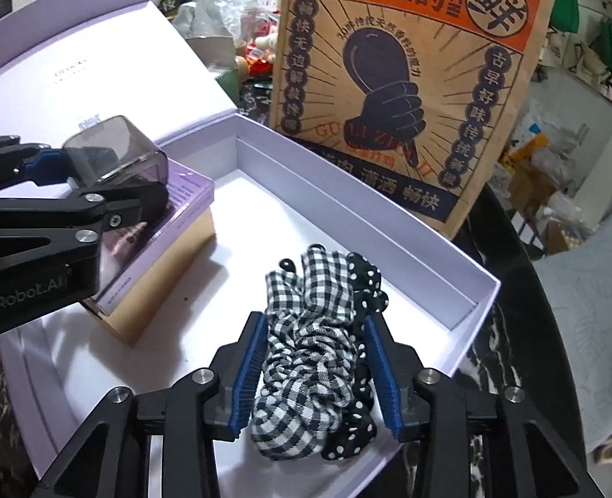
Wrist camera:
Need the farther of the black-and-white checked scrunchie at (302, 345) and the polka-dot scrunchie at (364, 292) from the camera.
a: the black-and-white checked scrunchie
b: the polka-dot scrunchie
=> b
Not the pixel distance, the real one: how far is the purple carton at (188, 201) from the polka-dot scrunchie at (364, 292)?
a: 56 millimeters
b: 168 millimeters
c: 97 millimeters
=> c
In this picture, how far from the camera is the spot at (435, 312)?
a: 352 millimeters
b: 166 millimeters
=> b
